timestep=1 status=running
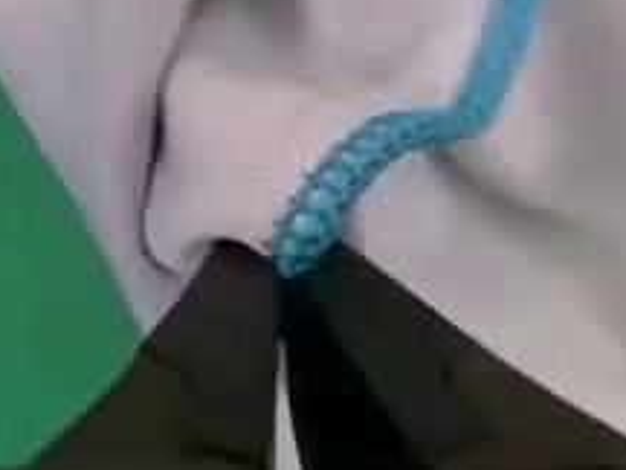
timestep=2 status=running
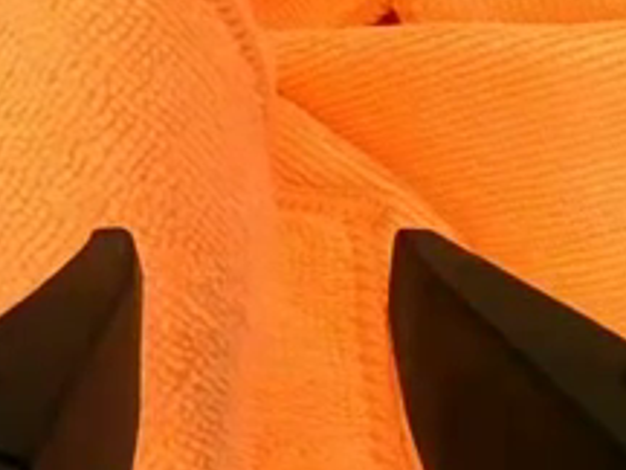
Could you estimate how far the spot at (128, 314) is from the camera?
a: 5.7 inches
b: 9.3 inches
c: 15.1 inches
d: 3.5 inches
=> d
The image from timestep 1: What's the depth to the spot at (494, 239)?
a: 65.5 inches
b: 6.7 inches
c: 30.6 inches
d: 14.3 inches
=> b
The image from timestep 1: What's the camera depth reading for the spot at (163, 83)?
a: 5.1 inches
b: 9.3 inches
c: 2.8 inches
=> a
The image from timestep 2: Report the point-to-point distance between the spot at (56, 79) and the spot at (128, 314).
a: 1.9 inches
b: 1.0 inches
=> a
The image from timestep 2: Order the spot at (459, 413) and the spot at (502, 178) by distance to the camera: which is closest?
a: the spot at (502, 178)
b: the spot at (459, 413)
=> b
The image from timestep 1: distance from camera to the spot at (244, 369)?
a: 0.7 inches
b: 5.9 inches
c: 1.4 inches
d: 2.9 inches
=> d
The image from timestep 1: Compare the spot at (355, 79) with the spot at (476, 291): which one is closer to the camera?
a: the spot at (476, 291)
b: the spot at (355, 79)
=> b
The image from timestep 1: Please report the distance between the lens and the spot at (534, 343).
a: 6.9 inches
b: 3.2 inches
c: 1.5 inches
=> a
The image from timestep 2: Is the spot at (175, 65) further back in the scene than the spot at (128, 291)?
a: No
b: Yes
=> b
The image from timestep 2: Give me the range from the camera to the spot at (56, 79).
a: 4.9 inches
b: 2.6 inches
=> a
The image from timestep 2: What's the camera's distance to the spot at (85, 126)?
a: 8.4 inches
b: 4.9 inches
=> b
